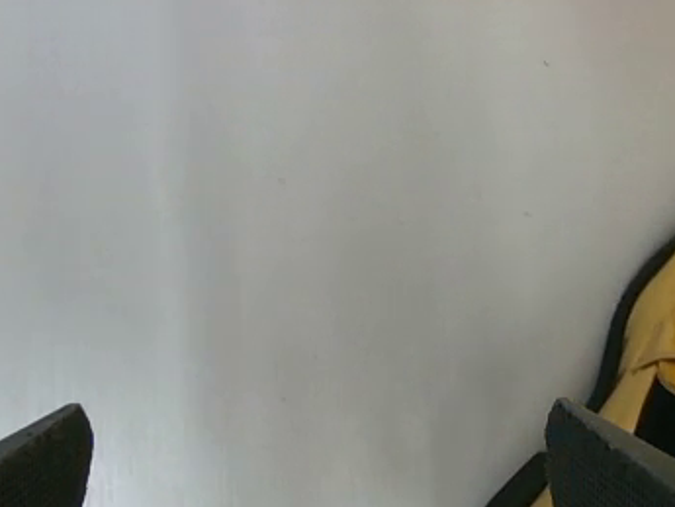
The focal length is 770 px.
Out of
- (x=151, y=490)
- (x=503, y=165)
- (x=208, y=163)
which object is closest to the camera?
(x=151, y=490)

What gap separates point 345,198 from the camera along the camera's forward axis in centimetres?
41.4

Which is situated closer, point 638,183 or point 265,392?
point 265,392

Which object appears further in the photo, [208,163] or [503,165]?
[503,165]

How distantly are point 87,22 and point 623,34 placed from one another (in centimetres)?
30.0

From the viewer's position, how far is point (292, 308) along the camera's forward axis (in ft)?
1.312

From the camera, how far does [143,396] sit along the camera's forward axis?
0.380 meters

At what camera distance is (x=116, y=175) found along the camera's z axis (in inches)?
15.55

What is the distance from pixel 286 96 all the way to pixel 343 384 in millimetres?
156

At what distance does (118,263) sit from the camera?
388 millimetres

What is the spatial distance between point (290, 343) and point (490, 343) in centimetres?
10.9

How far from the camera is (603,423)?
128 millimetres

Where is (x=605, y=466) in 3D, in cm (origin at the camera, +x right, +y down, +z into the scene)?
(4.1, 3.3, 11.5)

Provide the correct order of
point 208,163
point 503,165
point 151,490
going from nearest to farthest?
1. point 151,490
2. point 208,163
3. point 503,165

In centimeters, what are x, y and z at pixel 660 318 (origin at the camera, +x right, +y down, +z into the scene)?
(16.1, 3.3, 38.3)

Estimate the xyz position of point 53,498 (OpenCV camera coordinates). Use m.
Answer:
(-0.048, 0.041, 0.124)

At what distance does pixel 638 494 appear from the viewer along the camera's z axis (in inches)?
4.02

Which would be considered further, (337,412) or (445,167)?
(445,167)

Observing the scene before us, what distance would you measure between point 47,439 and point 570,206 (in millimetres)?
365

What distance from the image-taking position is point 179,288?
0.392 meters

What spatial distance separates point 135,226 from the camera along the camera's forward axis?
1.289ft

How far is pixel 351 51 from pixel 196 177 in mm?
109

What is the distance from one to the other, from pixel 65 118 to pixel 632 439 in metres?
0.348
